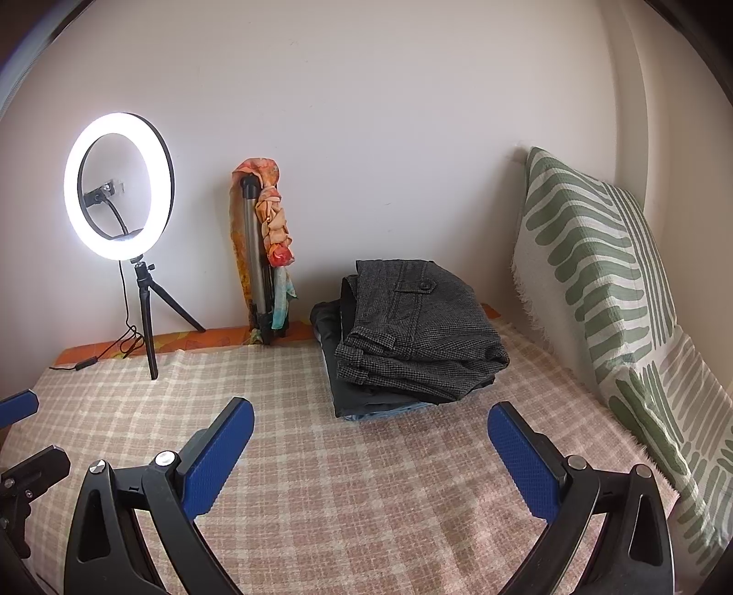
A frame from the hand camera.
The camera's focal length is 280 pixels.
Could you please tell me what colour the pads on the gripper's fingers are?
The pads on the gripper's fingers are blue.
Is the surface at (x=242, y=247) out past 10 inches from the camera? (yes/no)
yes
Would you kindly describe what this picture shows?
A gripper reaches over a bed with a checked cover, on which there are a lit ring light on a tripod, a metal stand wrapped in orange patterned fabric, a stack of folded dark clothes and a green and white leaf-patterned textile at the right.
depth of the folded grey houndstooth pants at (x=422, y=330) relative to the checked pink bedspread at (x=321, y=481), how much more
approx. 3.2 inches
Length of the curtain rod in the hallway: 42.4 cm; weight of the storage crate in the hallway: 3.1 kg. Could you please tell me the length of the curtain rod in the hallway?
The curtain rod in the hallway is 42.4 cm long.
Of the surface at (x=369, y=175) and the surface at (x=294, y=521), which is a longer way from the camera?
the surface at (x=369, y=175)
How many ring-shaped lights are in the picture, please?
There is one ring-shaped light.
